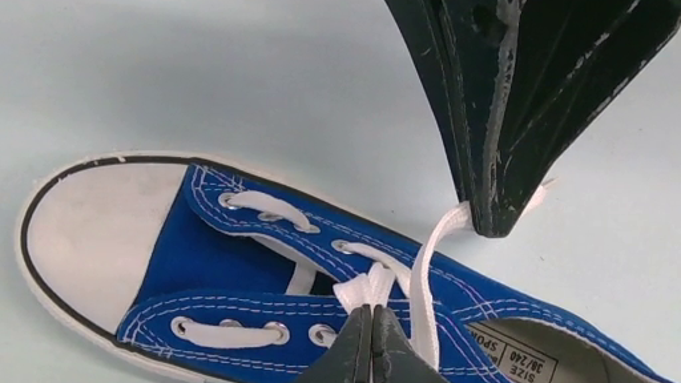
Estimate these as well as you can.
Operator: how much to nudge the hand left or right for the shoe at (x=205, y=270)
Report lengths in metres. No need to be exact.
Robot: 0.06 metres left.
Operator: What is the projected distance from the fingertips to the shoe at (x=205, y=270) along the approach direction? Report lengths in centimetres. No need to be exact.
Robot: 3 centimetres.
